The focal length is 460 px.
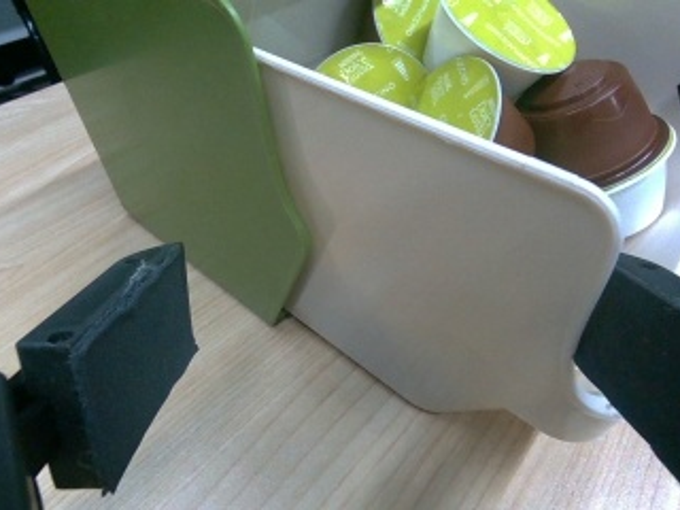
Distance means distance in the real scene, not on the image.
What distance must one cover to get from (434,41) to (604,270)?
0.11 metres

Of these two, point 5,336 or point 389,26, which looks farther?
point 5,336

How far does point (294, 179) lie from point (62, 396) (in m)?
0.08

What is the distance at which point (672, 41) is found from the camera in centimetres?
16.2

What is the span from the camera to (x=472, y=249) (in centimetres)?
8.9

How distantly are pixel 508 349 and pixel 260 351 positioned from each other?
0.366 feet

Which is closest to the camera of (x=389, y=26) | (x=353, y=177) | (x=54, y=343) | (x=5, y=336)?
(x=54, y=343)

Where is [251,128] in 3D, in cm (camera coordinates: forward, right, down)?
(11.7, -2.2, -3.2)

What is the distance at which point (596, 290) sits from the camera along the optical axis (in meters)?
0.08

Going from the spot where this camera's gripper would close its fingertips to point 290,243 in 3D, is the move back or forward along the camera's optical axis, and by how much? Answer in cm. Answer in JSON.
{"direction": "forward", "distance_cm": 2.5}

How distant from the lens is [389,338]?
143 mm

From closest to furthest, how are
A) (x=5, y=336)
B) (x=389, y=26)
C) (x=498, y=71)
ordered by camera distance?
(x=498, y=71) → (x=389, y=26) → (x=5, y=336)

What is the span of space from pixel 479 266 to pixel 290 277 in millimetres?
75

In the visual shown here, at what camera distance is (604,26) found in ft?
0.56

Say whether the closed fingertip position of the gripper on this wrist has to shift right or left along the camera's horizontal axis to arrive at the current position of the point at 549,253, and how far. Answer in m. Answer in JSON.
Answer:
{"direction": "right", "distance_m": 0.027}

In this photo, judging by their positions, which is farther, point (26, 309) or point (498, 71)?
point (26, 309)

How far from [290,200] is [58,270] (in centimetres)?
15.6

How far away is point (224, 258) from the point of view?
0.18 m

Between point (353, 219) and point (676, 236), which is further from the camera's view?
point (676, 236)

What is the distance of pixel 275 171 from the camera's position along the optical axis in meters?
0.12

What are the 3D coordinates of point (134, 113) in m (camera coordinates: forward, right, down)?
(0.165, -0.074, -0.051)

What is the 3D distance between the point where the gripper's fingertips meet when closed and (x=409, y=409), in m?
0.07

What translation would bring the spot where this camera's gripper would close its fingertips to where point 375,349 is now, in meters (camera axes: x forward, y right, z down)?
(0.045, 0.003, 0.025)

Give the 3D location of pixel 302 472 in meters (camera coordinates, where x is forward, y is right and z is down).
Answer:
(0.153, -0.012, 0.072)

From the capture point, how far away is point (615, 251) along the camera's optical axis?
73 millimetres

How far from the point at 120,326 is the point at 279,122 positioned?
0.06 metres

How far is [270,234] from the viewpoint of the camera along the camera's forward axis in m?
0.14
